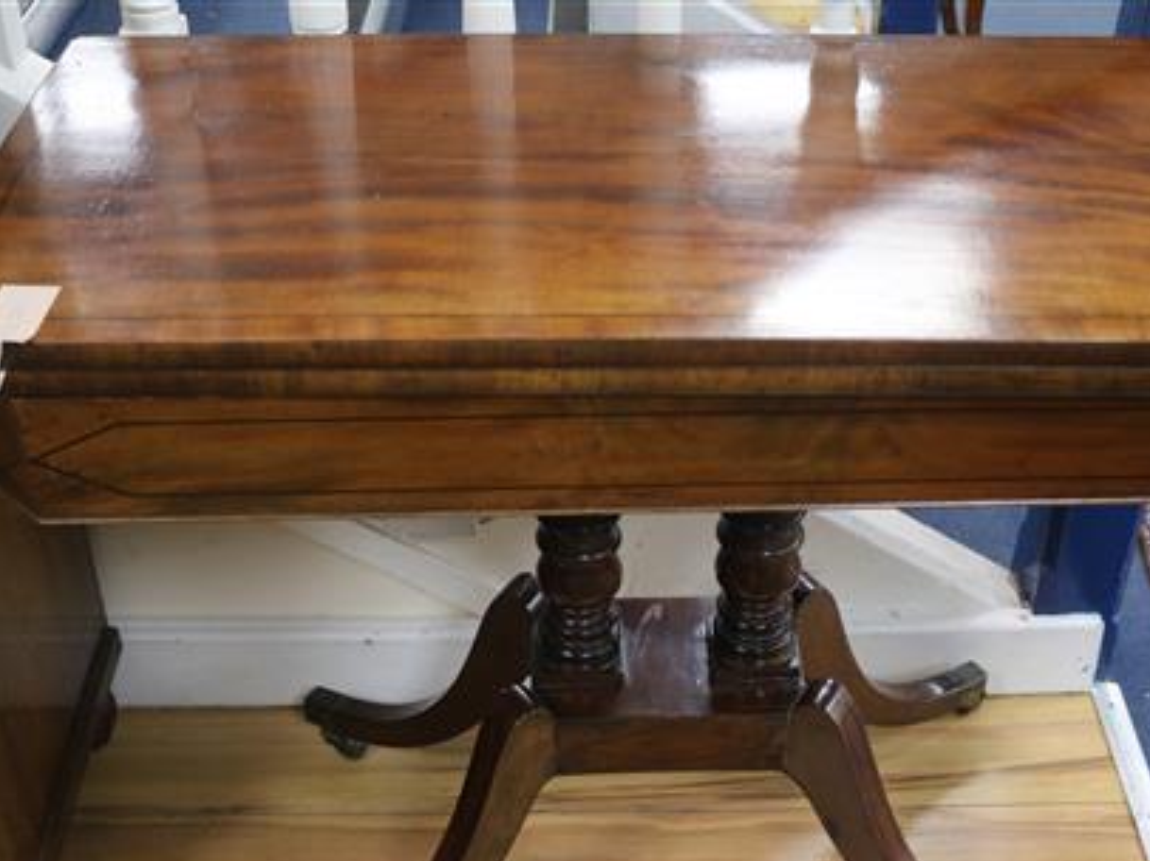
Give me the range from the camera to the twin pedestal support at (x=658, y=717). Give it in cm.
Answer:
184.6 centimetres
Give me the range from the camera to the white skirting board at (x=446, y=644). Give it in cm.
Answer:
219.1 centimetres
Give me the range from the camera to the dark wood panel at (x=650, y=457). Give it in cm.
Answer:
154.8 centimetres
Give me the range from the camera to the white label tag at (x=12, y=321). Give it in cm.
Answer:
148.7 centimetres
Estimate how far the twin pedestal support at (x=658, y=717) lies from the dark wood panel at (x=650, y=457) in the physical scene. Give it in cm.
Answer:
34.4 centimetres
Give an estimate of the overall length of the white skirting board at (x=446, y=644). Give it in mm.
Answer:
829 millimetres
